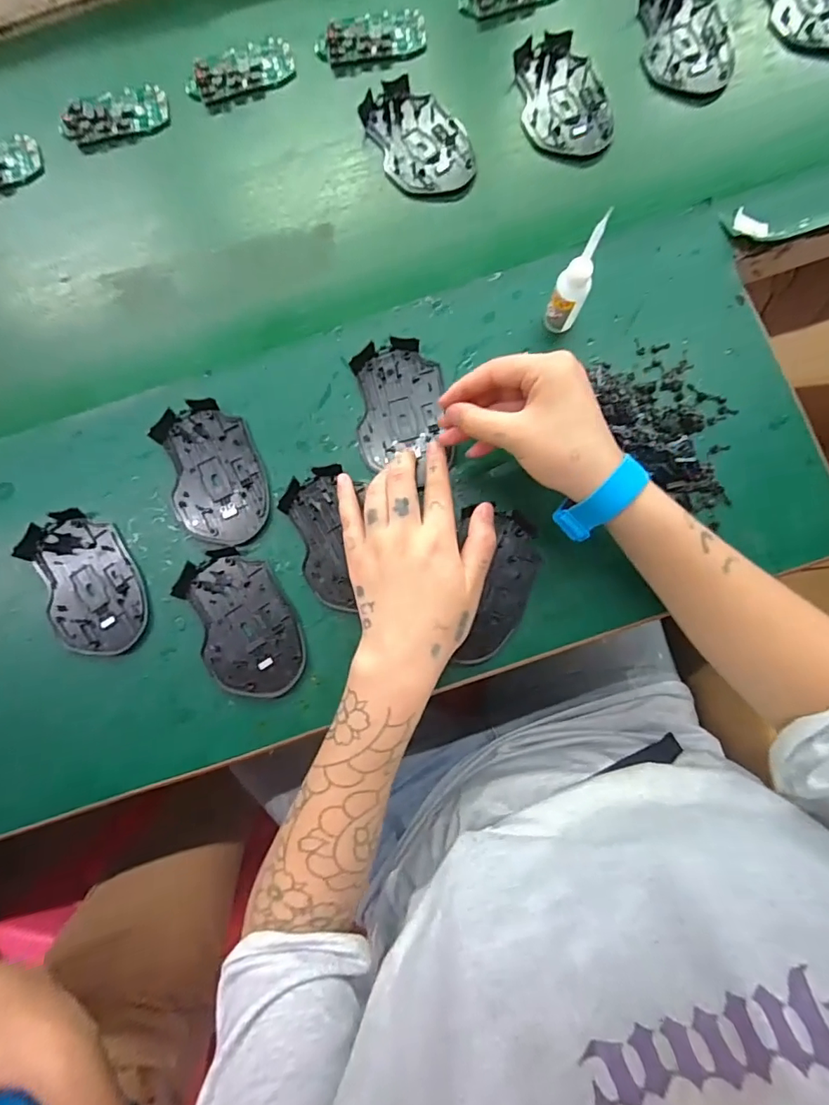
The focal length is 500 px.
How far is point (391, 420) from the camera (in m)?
0.384
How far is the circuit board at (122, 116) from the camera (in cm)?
44.9
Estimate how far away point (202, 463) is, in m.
0.381
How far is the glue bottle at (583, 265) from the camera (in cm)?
34.8
